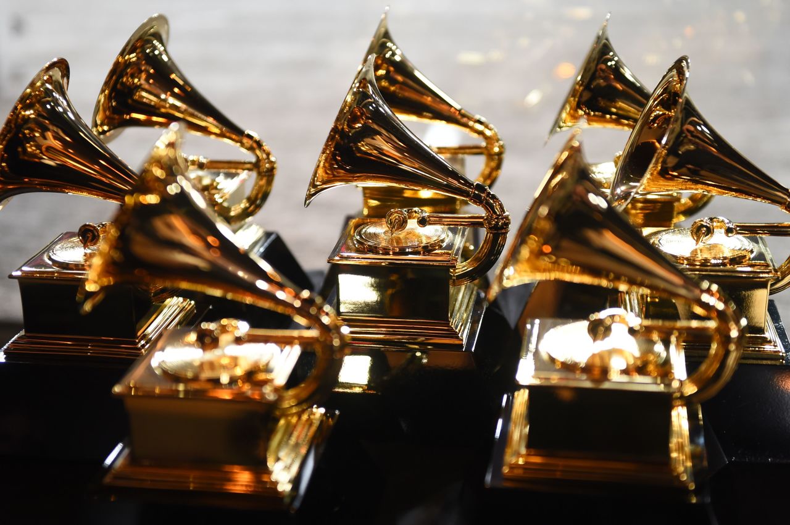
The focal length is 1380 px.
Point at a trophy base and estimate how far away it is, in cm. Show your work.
Position in the image: (228, 475)
Edge pixels: (107, 490), (318, 457)
Apparent span = √((318 - 107)² + (490 - 457)²) = 214 px
Actual span ≈ 11.6 cm
Depth = focal length × actual span / apparent span = 1380 × 11.6 / 214 = 74.8 cm
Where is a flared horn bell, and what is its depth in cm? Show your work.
Position in the image: (205, 260)
Edge pixels: (127, 201), (338, 364)
Apparent span = √((338 - 127)² + (364 - 201)²) = 267 px
Actual span ≈ 14.3 cm
Depth = focal length × actual span / apparent span = 1380 × 14.3 / 267 = 73.9 cm
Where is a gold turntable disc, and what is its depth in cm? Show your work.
Position in the image: (216, 361)
Edge pixels: (152, 364), (279, 352)
Apparent span = √((279 - 152)² + (364 - 352)²) = 128 px
Actual span ≈ 7.0 cm
Depth = focal length × actual span / apparent span = 1380 × 7.0 / 128 = 75.5 cm
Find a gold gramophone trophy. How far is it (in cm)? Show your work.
Position in the image: (220, 364)
Edge pixels: (160, 139), (258, 506)
Apparent span = √((258 - 160)² + (506 - 139)²) = 380 px
Actual span ≈ 20.4 cm
Depth = focal length × actual span / apparent span = 1380 × 20.4 / 380 = 74.1 cm
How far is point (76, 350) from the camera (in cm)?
90.5
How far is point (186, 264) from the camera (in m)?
0.736
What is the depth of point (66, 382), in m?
0.895
